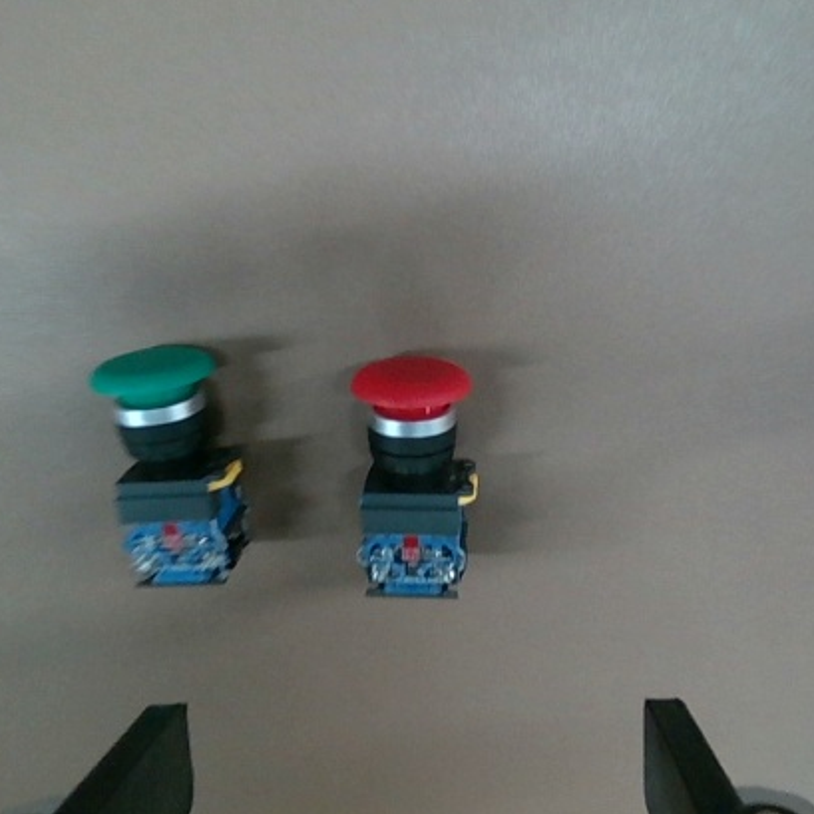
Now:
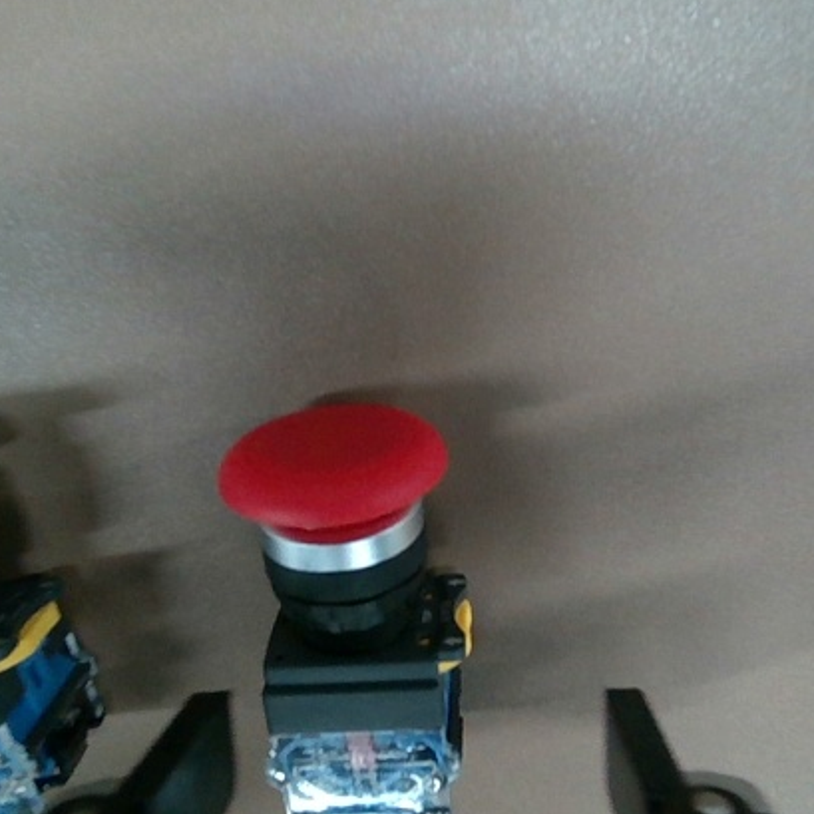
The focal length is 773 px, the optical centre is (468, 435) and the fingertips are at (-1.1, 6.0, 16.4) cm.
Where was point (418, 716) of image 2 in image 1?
[444, 528]
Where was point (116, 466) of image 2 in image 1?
[279, 385]
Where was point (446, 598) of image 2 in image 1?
[464, 470]
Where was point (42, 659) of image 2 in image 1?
[229, 493]
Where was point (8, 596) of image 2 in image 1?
[214, 454]
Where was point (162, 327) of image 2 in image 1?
[315, 306]
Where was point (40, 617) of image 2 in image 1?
[234, 465]
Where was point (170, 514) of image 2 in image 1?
[306, 416]
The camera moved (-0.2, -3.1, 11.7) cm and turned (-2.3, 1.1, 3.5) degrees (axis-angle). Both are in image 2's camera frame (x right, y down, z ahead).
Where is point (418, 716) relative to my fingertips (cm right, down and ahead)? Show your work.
Match in image 1: (444, 528)
Lens distortion: small
Without the rotation = (444, 528) rotated by (2.3, -1.1, -3.5) degrees = (434, 498)
Parallax in y = 498 - 716 = -218 px
Pixels from centre = 498 - 435 = 63 px
Depth = (focal length * move down - pixels from centre * move ahead) / parallax = (773 * (-3.1) - 63 * 11.7) / (-218) = (-2396.3 - 737.1) / (-218) = -3133.4 / (-218) = 14.4 cm
Right of the camera = (x - centre x) * depth / focal length = (418 - 468) * 14.4 / 773 = -0.9 cm
Down from the camera = (y - centre y) * depth / focal length = (716 - 435) * 14.4 / 773 = 5.2 cm
Offset = (right, down, depth) - fingertips = (-0.9, 5.2, 14.4) - (-1.1, 6.0, 16.4) = (0.2, -0.8, -2.0) cm
Is that point where the fingertips would close? yes
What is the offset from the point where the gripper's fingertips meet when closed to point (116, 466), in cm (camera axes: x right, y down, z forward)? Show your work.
Match in image 1: (279, 385)
Lens distortion: small
Without the rotation = (279, 385) rotated by (2.3, -1.1, -3.5) degrees = (259, 366)
Parallax in x = 259 - 116 = 143 px
Pixels from centre = 259 - 468 = -209 px
Depth = (focal length * move right - pixels from centre * move ahead) / parallax = (773 * (-0.2) - (-209) * 11.7) / 143 = (-154.6 - (-2445.3)) / 143 = 2290.7 / 143 = 16.0 cm
Right of the camera = (x - centre x) * depth / focal length = (116 - 468) * 16.0 / 773 = -7.3 cm
Down from the camera = (y - centre y) * depth / focal length = (466 - 435) * 16.0 / 773 = 0.6 cm
Offset = (right, down, depth) - fingertips = (-7.3, 0.6, 16.0) - (-1.1, 6.0, 16.4) = (-6.2, -5.4, -0.4) cm
Is that point where the fingertips would close? no
